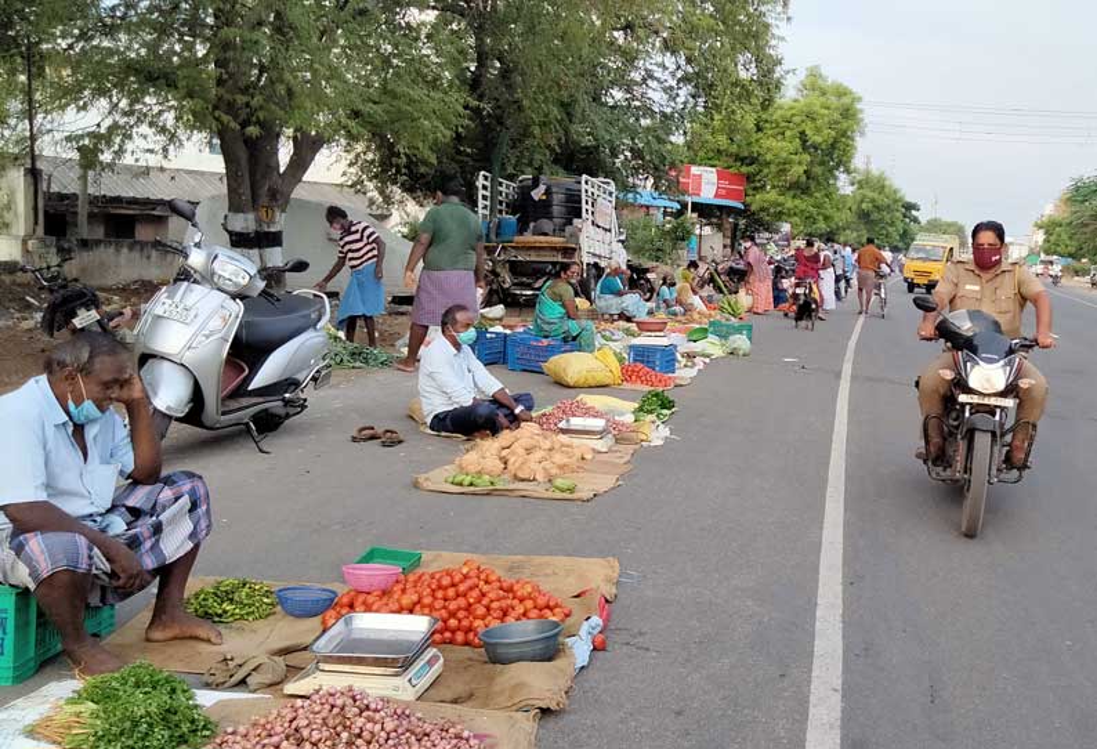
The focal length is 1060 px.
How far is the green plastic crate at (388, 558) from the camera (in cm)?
546.1
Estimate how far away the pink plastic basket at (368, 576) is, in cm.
504.3
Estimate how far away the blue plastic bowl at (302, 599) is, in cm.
481.2
